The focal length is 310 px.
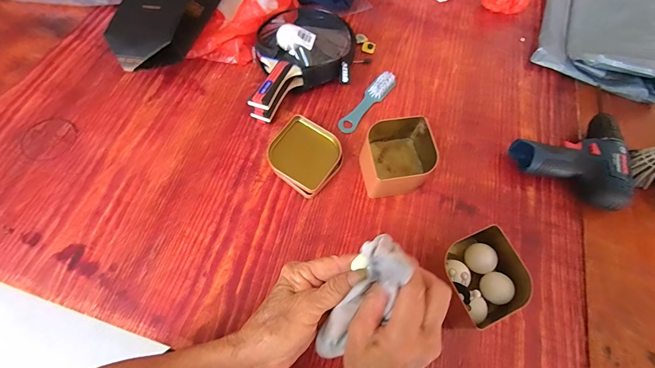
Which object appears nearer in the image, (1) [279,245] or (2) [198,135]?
(1) [279,245]

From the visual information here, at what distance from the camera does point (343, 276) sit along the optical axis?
0.879ft

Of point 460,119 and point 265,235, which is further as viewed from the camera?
point 460,119

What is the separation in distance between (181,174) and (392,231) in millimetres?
318

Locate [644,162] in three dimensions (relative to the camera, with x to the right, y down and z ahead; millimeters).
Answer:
(486, -34, 477)

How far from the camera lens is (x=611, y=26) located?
0.620m

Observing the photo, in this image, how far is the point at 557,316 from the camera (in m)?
0.410

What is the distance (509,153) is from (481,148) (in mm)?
45

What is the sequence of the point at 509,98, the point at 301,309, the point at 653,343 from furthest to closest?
the point at 509,98 > the point at 653,343 > the point at 301,309

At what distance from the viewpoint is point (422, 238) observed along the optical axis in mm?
443

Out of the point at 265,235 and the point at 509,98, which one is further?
the point at 509,98

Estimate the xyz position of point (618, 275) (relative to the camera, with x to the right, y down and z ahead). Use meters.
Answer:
(0.399, 0.125, 0.426)

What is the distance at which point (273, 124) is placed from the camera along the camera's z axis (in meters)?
0.507

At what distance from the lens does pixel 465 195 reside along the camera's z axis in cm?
47.8

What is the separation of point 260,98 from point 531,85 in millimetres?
501

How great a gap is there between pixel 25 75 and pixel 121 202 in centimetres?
30.0

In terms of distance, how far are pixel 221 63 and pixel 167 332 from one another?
429 millimetres

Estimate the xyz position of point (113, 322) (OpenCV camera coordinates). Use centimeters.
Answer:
(-25.7, 16.6, 37.4)

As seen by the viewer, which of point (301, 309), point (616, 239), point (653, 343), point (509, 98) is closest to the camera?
point (301, 309)

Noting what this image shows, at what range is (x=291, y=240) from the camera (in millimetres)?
431

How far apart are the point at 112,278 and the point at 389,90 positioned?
1.651 feet

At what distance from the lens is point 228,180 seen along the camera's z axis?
0.460 m

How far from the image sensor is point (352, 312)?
10.22 inches
